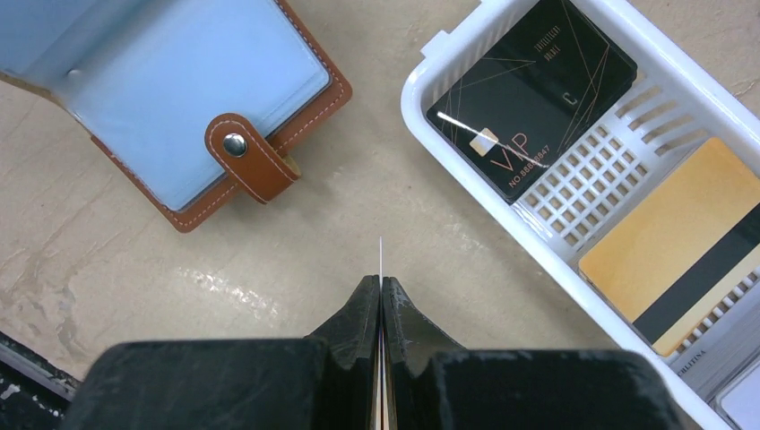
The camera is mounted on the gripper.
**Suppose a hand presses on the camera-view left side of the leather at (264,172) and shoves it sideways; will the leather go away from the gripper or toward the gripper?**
toward the gripper

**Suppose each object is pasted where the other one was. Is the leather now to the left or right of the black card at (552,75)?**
right

